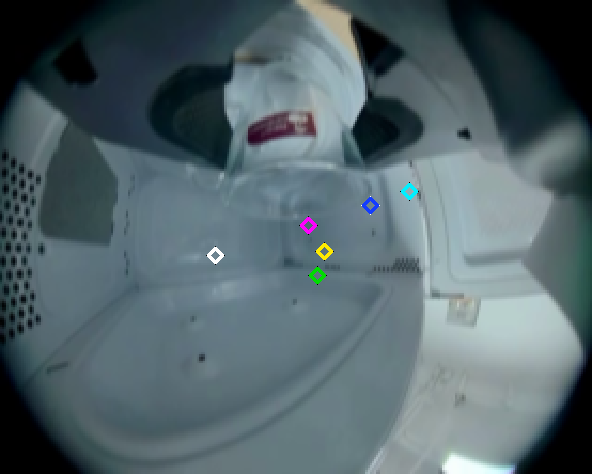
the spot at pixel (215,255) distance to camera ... 22.2 cm
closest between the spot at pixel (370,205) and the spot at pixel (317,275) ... The spot at pixel (370,205)
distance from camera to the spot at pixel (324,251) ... 25.1 cm
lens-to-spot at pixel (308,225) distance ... 29.0 cm
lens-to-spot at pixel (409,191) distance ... 13.8 cm
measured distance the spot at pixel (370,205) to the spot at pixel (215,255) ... 26.1 cm
